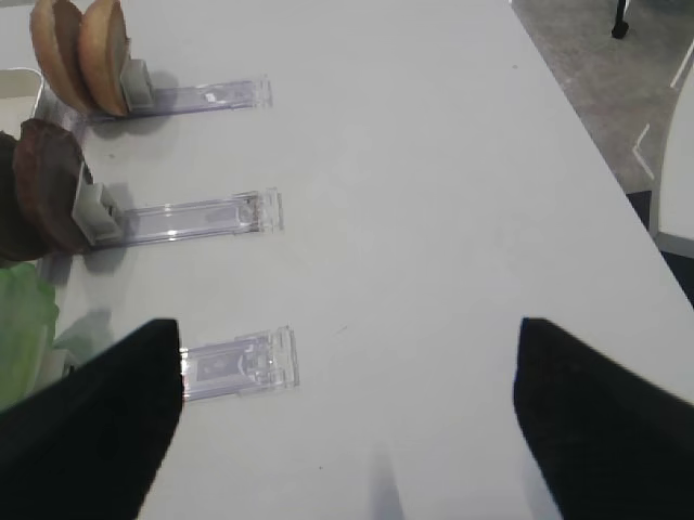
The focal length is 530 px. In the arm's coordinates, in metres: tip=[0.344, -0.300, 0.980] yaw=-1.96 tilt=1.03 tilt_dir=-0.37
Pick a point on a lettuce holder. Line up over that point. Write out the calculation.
Lettuce holder: pixel (232, 363)
Going straight down, the gripper lands: below the image
Error right in the image ~ -0.081 m
Error up in the image ~ 0.091 m
Image right, in the arm's axes = (cos(yaw), sin(yaw)) = (cos(-1.96), sin(-1.96)) = (-0.379, -0.925)
Image up, in the arm's axes = (-sin(yaw), cos(yaw)) = (0.925, -0.379)
Move = error right * image right + error up * image up = -0.081 * (-0.379, -0.925) + 0.091 * (0.925, -0.379) = (0.115, 0.040) m
New position = tip + move = (0.344, -0.300) + (0.115, 0.040) = (0.459, -0.260) m
Distance to move = sqrt(0.115**2 + 0.040**2) = 0.122 m
Lined up before moving (within 0.02 m)? 0.122 >= 0.02, so no
